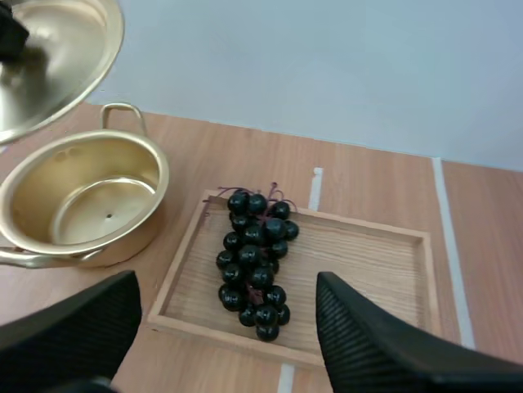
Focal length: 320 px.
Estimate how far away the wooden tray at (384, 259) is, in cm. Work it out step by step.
True size ≈ 15.9 cm
Edges: (287, 362), (316, 212)
Apparent size = √((316 − 287)² + (362 − 212)²) = 153 px
Distance = focal length × true size ÷ apparent size = 320 × 15.9 ÷ 153 = 33.3 cm
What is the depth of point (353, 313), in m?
0.081
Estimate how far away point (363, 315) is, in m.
0.079
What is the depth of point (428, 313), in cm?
29.7
